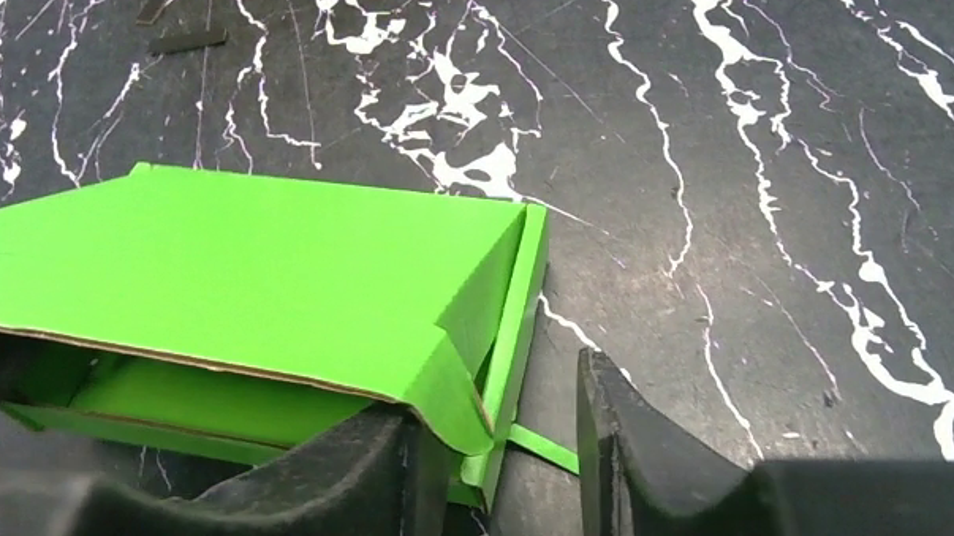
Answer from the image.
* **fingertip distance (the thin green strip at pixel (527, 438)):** 41 millimetres.
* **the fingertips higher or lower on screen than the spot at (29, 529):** Higher.
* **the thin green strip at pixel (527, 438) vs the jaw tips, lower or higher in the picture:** Lower.
